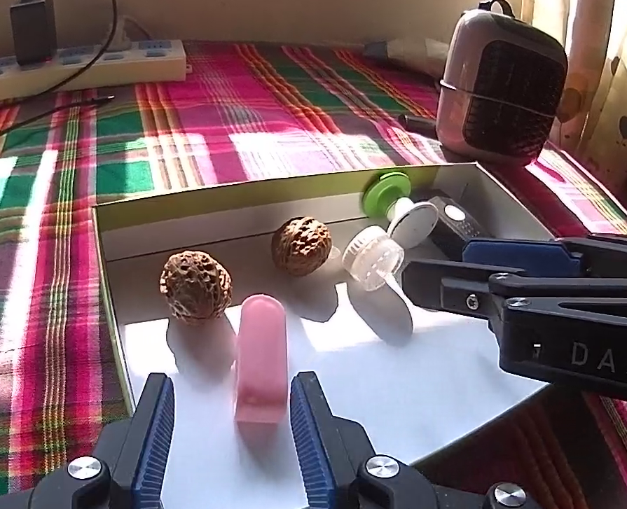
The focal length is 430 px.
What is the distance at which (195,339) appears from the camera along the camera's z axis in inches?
6.79

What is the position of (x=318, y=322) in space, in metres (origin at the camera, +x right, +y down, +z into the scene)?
(0.003, 0.031, 0.194)

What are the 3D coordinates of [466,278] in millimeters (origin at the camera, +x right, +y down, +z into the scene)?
(56, 8, 150)

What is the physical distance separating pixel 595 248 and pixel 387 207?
0.119 m

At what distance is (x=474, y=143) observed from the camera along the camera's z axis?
13.77 inches

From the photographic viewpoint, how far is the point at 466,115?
0.335 meters

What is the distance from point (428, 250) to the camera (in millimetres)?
251

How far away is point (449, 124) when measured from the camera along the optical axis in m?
0.349

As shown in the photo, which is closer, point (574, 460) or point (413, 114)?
point (574, 460)

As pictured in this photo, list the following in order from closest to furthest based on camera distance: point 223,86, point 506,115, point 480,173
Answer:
point 480,173
point 506,115
point 223,86

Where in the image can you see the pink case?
[263, 360]

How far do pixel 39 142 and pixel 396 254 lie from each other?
0.861ft

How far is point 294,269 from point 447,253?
99 mm

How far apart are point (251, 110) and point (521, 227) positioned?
0.764 ft

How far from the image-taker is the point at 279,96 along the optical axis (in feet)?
1.276

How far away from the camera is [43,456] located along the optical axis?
0.121 metres

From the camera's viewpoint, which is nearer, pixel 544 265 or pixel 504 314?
pixel 504 314

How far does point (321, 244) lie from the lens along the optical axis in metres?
0.203
